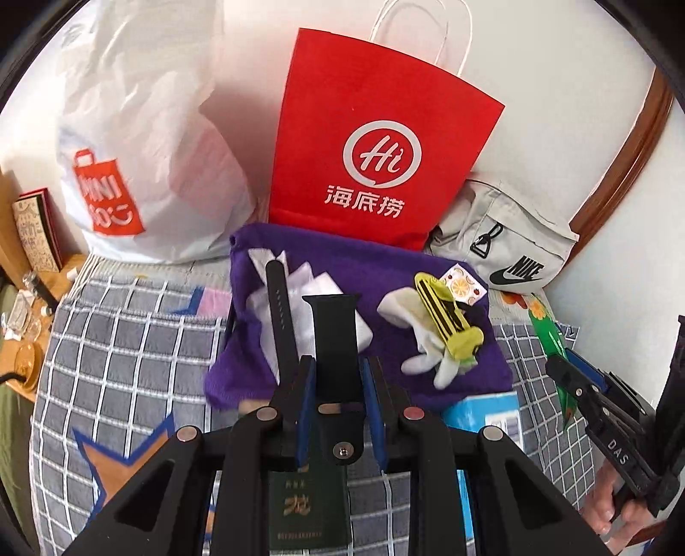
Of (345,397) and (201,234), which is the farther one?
(201,234)

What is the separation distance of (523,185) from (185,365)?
636mm

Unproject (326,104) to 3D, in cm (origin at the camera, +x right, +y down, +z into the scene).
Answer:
(-1.1, -18.4, 20.2)

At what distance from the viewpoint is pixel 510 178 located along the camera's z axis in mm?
396

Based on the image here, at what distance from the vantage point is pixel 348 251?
0.340 metres

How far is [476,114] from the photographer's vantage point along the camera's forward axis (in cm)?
20.2

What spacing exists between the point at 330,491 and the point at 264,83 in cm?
43.8

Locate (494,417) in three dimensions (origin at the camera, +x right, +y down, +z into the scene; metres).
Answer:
(0.163, 0.126, 0.219)

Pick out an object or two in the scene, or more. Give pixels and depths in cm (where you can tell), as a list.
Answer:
- black watch strap [334,329]: 13.3 cm
- wooden bedside table [66,284]
- red Haidilao paper bag [377,141]: 23.6 cm
- white Miniso plastic bag [141,128]: 12.3 cm

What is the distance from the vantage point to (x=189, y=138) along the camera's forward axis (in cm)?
16.1

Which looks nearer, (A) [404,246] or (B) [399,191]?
(B) [399,191]

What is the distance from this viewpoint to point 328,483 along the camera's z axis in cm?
15.4

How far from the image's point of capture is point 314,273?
32.8 centimetres

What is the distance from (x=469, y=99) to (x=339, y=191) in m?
0.185

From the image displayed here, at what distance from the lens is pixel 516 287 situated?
0.417 metres

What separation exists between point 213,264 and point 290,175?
0.142 meters

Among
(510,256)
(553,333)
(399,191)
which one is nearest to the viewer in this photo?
(553,333)

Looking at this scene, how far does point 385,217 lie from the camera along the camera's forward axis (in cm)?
32.2
